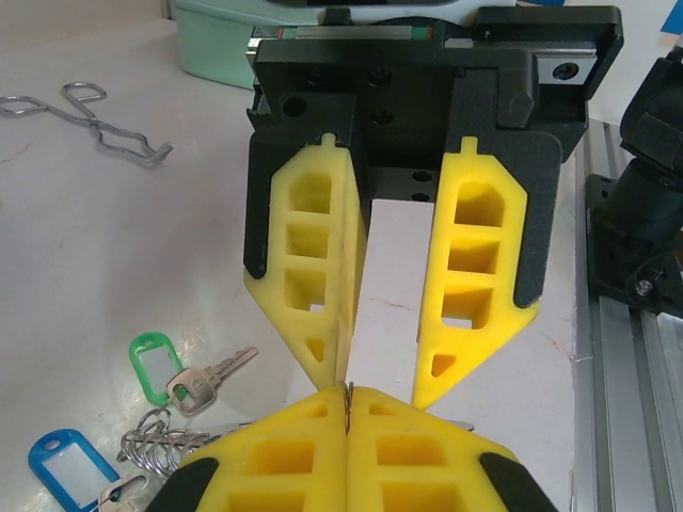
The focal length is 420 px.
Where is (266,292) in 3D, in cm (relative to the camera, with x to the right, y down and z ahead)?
(-1.9, 0.9, 10.4)

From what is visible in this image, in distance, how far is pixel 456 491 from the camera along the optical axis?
5.8 cm

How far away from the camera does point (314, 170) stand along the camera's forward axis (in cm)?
10.3

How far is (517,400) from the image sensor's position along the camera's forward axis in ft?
0.798

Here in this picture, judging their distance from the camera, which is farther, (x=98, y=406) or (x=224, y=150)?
(x=224, y=150)

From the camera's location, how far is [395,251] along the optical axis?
331 mm

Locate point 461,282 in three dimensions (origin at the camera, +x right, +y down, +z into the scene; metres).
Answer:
(0.027, 0.006, 0.095)

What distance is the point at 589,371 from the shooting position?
26.6 cm

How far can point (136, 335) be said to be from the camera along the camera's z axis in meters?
0.243

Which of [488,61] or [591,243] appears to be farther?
[591,243]

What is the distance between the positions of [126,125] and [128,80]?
0.413ft

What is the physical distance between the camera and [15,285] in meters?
0.259

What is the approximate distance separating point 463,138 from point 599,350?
0.253 metres

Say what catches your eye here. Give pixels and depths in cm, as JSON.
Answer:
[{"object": "silver key", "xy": [215, 373], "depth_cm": 23.1}, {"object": "blue tag", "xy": [63, 460], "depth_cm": 18.8}]

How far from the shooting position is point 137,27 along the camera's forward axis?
0.675m

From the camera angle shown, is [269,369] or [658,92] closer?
[269,369]

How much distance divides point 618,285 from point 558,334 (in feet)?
0.260

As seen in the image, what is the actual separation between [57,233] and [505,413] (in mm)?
321
